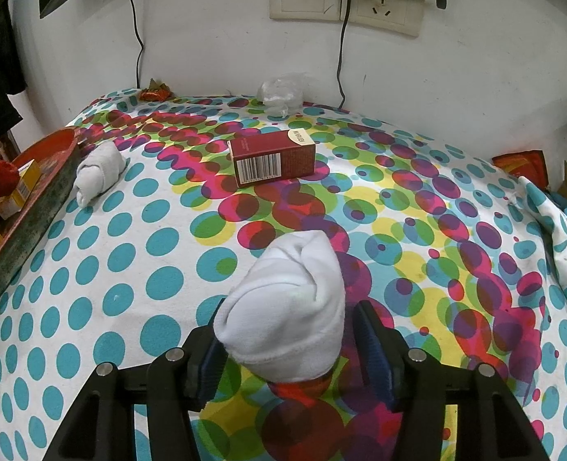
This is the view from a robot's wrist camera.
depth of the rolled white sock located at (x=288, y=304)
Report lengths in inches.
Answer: 2.7in.
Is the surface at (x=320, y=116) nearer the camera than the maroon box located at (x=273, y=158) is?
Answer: No.
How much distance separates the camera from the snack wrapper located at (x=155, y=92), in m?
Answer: 0.312m.
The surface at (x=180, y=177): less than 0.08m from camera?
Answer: No.
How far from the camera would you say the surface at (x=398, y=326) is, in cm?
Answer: 10.3cm.
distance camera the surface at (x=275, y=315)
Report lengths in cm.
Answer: 6.8cm.
